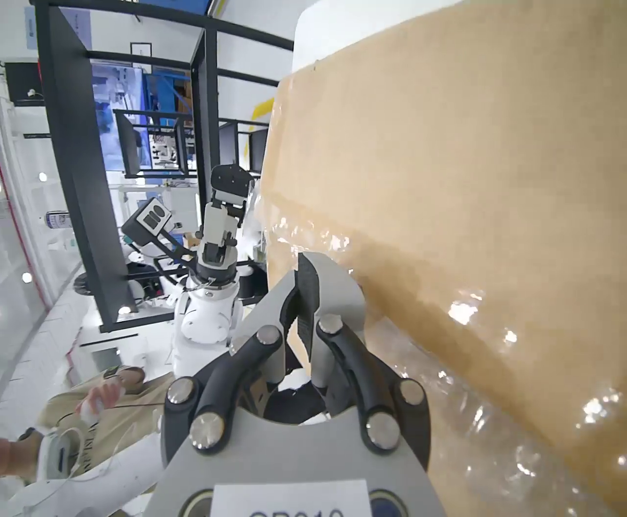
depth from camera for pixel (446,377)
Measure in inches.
approx. 3.7 inches
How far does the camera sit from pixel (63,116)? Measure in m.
approx. 0.474 metres
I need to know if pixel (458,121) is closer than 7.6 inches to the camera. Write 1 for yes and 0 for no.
1
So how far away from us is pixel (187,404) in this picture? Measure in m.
approx. 0.064 metres
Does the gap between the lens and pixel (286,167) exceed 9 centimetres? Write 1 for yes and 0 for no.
1
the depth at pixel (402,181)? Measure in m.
approx. 0.100 metres
